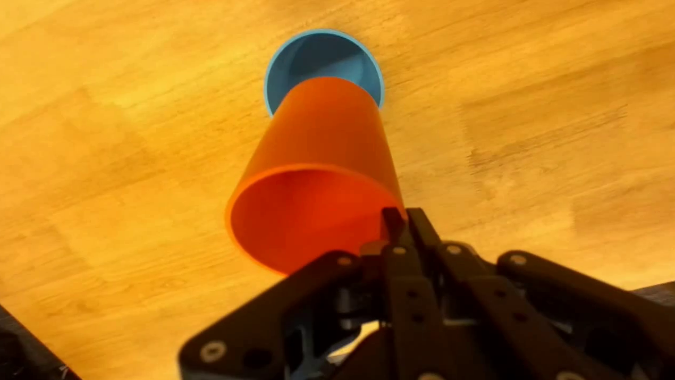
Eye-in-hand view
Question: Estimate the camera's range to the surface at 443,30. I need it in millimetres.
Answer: About 306mm

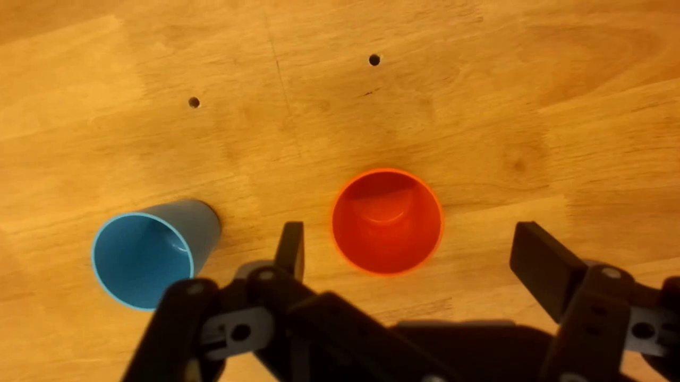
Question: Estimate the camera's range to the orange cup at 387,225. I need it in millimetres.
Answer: About 349mm

